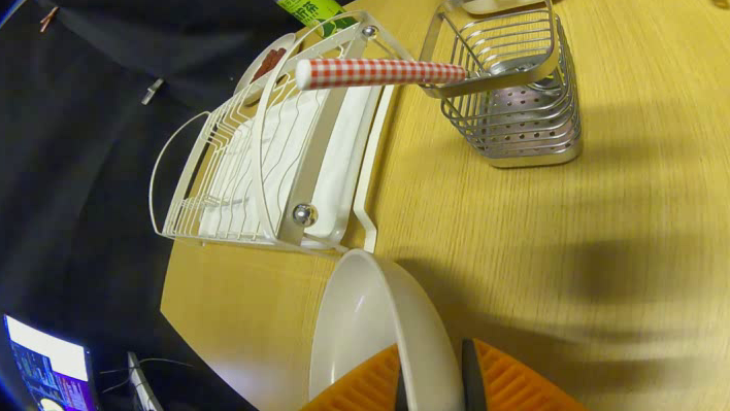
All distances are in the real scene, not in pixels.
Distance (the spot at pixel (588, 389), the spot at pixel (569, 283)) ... 72 millimeters
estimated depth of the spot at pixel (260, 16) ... 718 millimeters
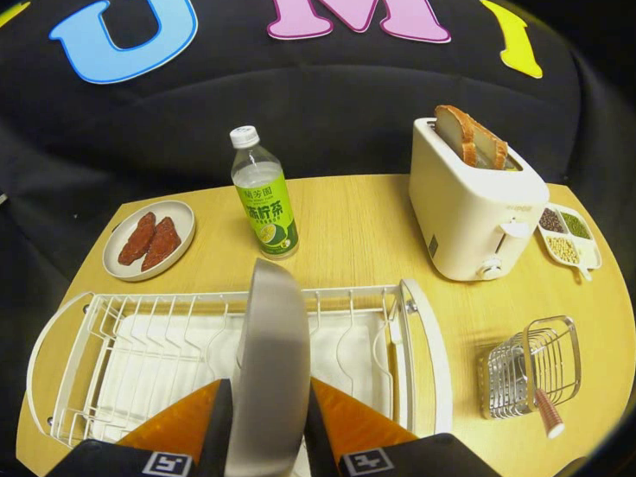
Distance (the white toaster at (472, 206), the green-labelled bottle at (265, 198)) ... 221 millimeters
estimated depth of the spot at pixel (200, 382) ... 251 millimeters
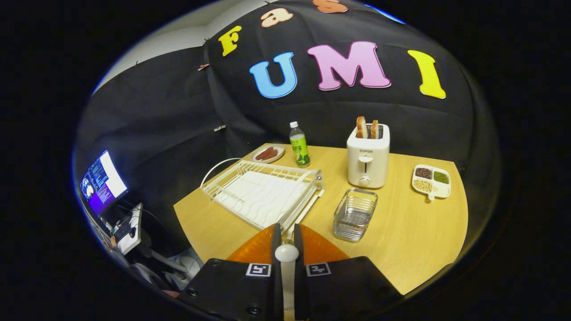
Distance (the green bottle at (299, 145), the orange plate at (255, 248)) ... 484 millimeters
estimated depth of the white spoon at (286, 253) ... 81 millimeters
